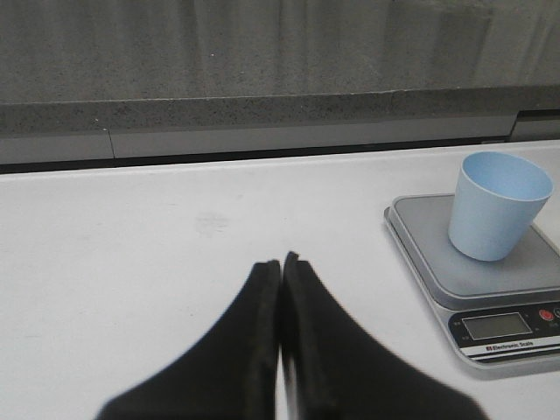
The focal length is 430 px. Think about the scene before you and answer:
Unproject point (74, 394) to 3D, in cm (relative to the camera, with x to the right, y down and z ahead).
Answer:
(-15.5, 15.3, 32.6)

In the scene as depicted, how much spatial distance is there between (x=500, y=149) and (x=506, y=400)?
408 millimetres

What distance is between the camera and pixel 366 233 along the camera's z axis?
48.4 cm

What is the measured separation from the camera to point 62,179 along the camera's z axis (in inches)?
21.57

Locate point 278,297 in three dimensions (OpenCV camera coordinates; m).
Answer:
(-0.001, 0.026, 0.105)

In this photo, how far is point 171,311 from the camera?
391 millimetres

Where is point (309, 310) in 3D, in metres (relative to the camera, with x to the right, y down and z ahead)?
(0.006, 0.025, 0.089)

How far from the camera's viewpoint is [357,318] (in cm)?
39.1

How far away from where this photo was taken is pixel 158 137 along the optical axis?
22.49 inches

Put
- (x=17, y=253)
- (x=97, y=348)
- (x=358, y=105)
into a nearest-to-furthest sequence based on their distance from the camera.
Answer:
(x=97, y=348), (x=17, y=253), (x=358, y=105)

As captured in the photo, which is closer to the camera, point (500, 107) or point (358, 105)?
point (358, 105)

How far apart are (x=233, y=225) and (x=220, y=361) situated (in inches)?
16.60

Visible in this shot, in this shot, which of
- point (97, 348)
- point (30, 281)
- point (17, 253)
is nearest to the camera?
point (97, 348)

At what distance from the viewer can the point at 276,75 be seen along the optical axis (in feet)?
1.96

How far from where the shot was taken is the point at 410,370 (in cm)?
6.7

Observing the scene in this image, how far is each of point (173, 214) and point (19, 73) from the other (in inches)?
11.85

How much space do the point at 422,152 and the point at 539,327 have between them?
0.31m

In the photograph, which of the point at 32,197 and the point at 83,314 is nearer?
the point at 83,314

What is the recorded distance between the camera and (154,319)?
15.05 inches

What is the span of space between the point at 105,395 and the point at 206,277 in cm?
13.3

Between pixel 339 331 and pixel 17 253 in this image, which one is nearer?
pixel 339 331

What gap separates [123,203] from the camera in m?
0.51

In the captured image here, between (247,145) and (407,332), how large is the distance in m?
0.33
